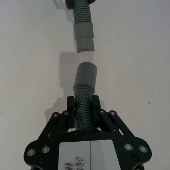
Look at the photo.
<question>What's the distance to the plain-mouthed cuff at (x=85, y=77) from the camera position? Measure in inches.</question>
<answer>6.9 inches</answer>
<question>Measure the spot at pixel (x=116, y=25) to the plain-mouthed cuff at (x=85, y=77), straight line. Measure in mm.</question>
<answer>149 millimeters</answer>
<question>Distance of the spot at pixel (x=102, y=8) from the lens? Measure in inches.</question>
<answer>10.4 inches</answer>
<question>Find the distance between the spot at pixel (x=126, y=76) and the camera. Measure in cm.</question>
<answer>25.5 centimeters</answer>
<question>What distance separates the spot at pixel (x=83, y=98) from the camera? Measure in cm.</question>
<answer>16.6 centimeters</answer>
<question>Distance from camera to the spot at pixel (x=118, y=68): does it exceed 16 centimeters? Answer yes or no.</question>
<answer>yes</answer>
